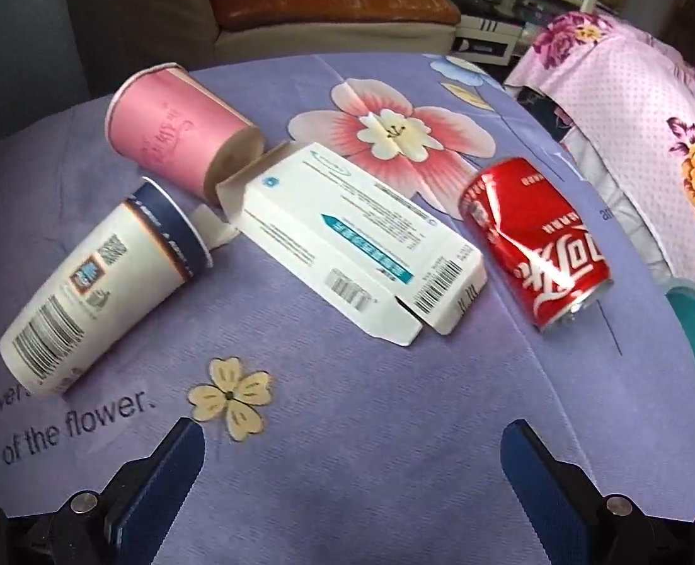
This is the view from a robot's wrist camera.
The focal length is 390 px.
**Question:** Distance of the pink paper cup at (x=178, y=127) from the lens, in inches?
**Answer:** Approx. 7.4 inches.

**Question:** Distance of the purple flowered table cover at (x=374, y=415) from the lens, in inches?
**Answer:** Approx. 6.9 inches.

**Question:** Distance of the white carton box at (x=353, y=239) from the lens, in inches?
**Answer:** Approx. 7.9 inches.

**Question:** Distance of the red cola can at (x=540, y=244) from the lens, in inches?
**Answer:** Approx. 7.3 inches.

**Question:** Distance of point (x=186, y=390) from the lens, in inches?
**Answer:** Approx. 6.6 inches.

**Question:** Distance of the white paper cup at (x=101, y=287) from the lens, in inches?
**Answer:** Approx. 5.6 inches.

